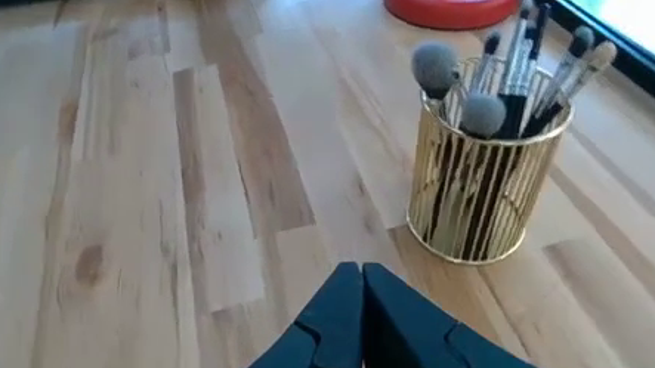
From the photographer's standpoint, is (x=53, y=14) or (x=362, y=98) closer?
(x=362, y=98)

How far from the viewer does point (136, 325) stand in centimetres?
27.9

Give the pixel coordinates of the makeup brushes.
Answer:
(507, 73)

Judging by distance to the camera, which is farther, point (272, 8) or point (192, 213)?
point (272, 8)

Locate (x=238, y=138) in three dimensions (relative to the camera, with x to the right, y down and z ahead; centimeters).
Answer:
(-7.4, -3.8, 39.9)

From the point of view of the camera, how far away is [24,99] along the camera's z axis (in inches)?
17.57

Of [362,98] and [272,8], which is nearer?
[362,98]

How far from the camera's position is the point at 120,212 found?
34.4cm

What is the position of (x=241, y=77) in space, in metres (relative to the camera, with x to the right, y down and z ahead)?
(-0.083, -0.102, 0.464)

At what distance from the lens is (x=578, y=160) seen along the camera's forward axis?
369 mm

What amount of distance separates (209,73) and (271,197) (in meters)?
0.183

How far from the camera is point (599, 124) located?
398 millimetres

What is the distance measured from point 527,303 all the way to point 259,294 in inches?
6.32

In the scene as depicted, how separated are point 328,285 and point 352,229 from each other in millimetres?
237

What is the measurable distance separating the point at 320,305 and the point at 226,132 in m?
0.342

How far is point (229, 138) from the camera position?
0.399 m

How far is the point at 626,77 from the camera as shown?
44.4cm

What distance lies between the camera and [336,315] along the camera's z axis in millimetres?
76
